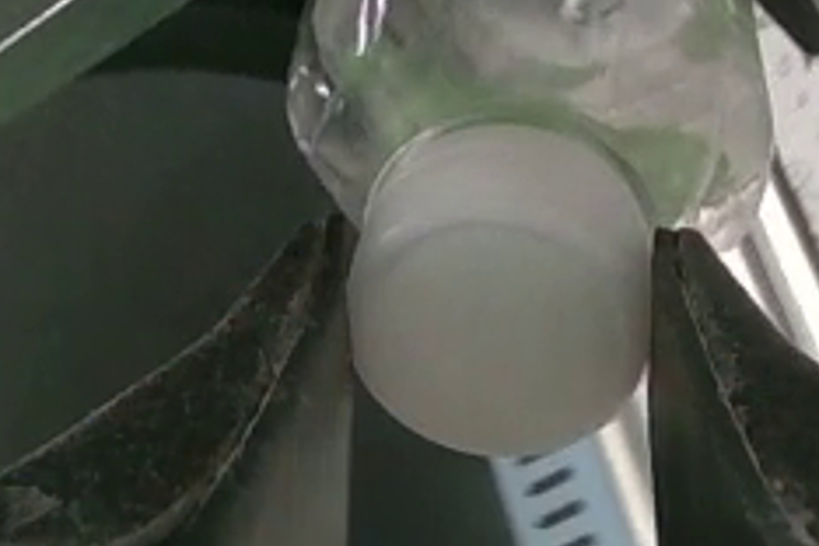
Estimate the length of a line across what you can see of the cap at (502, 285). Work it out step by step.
Real span ≈ 3.4 cm
Edges: (502, 127), (502, 453)
Apparent span = 453 − 127 = 326 px
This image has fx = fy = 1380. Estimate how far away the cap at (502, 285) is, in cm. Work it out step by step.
Depth = focal length × real span / apparent span = 1380 × 3.4 / 326 = 14.4 cm
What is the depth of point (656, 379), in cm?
14.5
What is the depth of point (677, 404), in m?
0.126
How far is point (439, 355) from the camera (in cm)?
14.2
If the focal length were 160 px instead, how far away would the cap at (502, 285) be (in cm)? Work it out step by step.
Depth = focal length × real span / apparent span = 160 × 3.4 / 326 = 1.7 cm
